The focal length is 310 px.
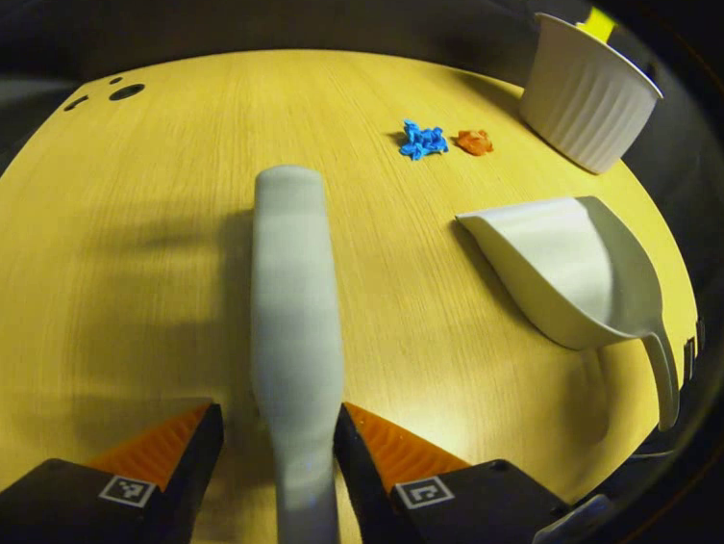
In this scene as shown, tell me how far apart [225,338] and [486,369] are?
16.0cm

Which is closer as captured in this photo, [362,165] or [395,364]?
[395,364]

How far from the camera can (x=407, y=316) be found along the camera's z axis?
182 mm

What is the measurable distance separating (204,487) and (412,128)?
1.068 ft

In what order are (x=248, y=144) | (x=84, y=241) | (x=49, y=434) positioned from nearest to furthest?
1. (x=49, y=434)
2. (x=84, y=241)
3. (x=248, y=144)

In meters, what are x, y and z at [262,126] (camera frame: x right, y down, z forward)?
(-0.083, -0.153, 0.243)

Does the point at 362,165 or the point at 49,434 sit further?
the point at 362,165

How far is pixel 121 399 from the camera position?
0.385 feet

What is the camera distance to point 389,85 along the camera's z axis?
0.339 m

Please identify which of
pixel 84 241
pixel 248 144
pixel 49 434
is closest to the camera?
pixel 49 434

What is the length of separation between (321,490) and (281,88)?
396 millimetres

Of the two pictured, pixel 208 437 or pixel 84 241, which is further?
pixel 84 241

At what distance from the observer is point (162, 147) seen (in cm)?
21.0

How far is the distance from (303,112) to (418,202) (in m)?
0.157

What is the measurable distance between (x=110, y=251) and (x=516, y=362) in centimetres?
29.1

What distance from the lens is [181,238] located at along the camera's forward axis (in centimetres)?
17.4

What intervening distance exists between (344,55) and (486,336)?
48.1 cm

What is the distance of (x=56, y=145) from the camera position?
18.6 centimetres

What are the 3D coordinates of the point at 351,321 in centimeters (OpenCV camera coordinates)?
(-0.5, 3.1, 17.3)

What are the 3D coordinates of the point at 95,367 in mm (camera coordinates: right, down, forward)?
(-149, 66, 120)

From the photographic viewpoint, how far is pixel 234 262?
0.575ft

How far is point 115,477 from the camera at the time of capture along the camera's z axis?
4.7 centimetres

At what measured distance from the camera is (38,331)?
0.366ft
